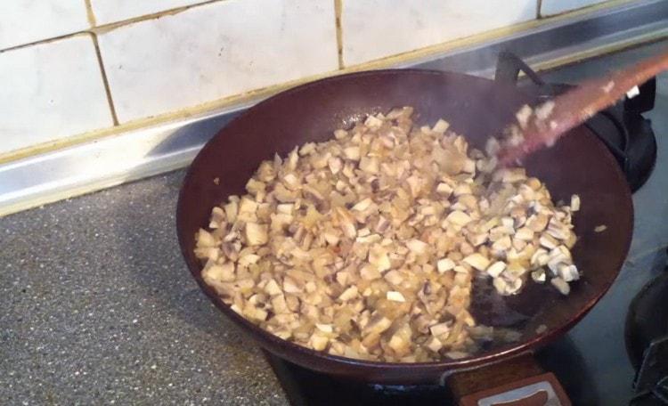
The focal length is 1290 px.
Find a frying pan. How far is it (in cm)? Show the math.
Location: (465, 119)
Endpoints: (198, 155), (629, 230)
Apparent size = √((629 − 198)² + (230 − 155)²) = 437 px
Actual size ≈ 28.0 cm
Distance from the camera = focal length × actual size / apparent size = 1290 × 28.0 / 437 = 82.7 cm
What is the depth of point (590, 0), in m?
0.94
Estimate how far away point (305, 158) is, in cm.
84.9
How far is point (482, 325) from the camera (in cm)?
75.6
